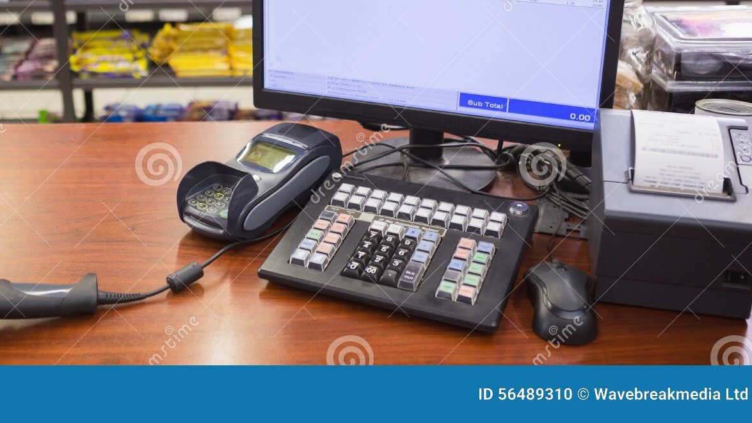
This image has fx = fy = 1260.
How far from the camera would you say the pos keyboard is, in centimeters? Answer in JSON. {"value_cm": 128}
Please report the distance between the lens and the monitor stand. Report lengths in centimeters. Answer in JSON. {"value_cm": 150}
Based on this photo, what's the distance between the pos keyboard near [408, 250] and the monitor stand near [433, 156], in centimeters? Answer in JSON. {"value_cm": 25}
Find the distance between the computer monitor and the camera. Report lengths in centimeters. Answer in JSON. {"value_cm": 139}
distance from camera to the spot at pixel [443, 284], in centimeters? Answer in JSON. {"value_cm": 123}
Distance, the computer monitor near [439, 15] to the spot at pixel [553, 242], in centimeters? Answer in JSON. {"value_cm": 27}
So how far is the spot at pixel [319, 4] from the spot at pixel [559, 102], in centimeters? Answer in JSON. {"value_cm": 29}
